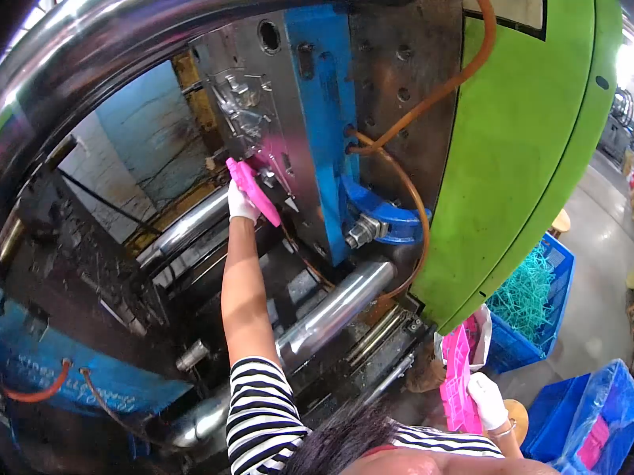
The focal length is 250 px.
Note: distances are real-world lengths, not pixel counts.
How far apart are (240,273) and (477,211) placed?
0.385 metres

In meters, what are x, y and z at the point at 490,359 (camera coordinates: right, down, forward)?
(1.043, 0.737, 1.072)

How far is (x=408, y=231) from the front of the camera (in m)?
0.383

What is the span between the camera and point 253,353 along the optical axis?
313mm

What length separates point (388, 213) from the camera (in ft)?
1.199

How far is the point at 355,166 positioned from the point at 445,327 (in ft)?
1.536

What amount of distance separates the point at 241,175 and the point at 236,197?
51 mm

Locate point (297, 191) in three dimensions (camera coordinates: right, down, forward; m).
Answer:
(-0.038, -0.090, 0.473)

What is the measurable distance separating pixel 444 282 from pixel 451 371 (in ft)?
0.630

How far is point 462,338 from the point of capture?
15.07 inches

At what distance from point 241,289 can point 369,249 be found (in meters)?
0.338

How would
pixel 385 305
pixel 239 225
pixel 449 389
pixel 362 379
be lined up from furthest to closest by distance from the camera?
pixel 385 305 > pixel 362 379 > pixel 239 225 > pixel 449 389

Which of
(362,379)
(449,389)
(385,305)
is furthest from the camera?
(385,305)

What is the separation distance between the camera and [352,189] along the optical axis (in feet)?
1.306

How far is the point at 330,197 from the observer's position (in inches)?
17.27

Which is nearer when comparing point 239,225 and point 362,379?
point 239,225

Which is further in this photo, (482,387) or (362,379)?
(362,379)

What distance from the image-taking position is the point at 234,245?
17.99 inches

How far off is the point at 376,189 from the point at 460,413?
446 millimetres

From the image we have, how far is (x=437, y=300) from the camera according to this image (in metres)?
0.526

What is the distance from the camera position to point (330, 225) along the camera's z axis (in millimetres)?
485

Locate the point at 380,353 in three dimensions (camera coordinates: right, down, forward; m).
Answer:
(0.173, 0.321, 0.609)

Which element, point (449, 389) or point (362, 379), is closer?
point (449, 389)
